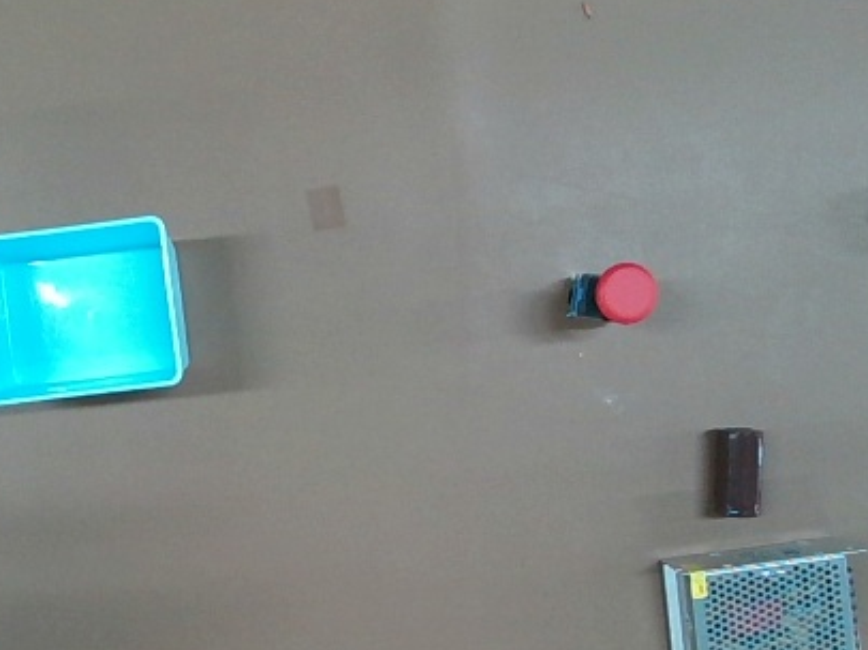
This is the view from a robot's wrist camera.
the red button broader than 9 centimetres
(Y/N)
Answer:
N
